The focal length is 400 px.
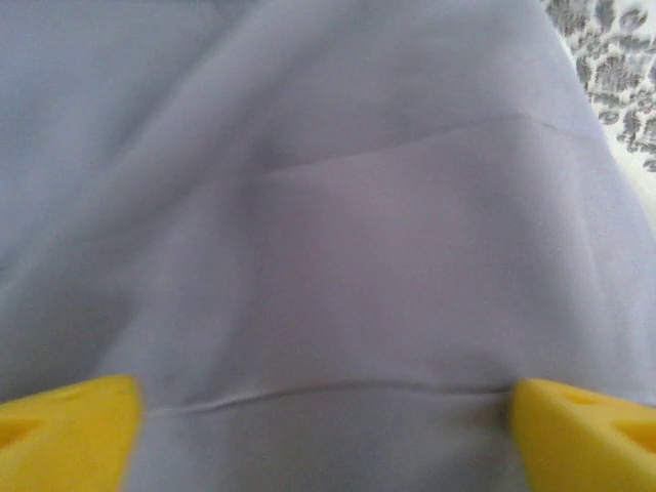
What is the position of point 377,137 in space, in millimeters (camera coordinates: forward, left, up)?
(123, -17, 34)

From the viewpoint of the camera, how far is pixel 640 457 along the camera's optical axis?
60mm

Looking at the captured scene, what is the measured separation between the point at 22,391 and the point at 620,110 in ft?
1.35

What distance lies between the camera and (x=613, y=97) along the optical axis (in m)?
0.31

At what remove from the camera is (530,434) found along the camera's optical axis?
86 mm

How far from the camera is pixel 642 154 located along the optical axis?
0.34 meters

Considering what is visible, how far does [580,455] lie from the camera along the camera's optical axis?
0.07m

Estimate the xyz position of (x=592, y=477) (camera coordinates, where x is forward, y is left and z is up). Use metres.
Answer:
(0.068, -0.046, -0.039)

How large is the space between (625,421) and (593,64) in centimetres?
32.7

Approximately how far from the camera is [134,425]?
0.10 m

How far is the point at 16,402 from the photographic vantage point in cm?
7.6

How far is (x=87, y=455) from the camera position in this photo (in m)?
0.08

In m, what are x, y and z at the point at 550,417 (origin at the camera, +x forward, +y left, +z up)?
(0.079, -0.045, -0.033)

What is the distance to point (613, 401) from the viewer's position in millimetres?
78
